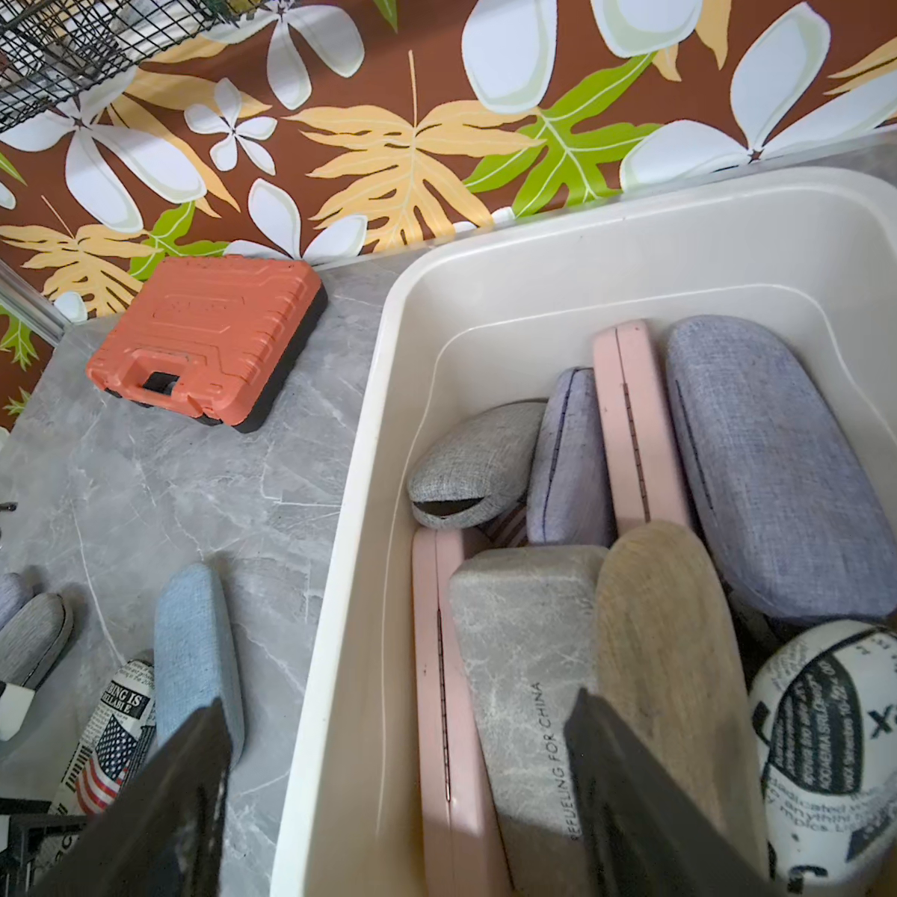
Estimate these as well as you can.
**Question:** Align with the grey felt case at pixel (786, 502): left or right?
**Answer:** right

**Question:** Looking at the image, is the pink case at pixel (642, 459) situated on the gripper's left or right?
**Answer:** right

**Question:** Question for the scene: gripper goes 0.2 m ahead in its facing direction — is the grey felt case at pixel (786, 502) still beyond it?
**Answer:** no

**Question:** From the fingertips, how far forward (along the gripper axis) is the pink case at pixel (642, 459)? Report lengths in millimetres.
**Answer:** about 154 mm

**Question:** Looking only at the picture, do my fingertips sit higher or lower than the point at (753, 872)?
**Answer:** higher

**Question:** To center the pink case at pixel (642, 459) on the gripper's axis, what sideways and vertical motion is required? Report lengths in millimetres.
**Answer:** right: 124 mm and down: 26 mm

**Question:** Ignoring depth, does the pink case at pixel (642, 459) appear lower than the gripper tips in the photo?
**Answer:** no

